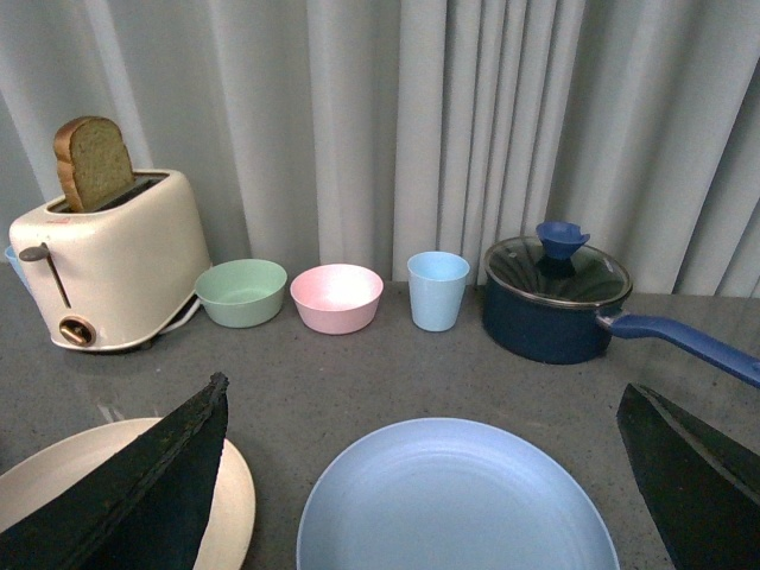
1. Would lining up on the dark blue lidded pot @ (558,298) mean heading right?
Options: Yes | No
Yes
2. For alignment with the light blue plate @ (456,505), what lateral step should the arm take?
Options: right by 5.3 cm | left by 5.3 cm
right by 5.3 cm
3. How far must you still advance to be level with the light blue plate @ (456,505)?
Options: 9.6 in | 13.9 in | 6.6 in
6.6 in
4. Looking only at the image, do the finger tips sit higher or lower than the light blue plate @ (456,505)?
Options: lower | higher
higher
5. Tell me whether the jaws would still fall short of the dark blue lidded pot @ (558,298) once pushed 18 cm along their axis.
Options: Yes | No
Yes
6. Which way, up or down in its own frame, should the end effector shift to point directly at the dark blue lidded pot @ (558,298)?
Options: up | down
down
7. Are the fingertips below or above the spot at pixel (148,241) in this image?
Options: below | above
below
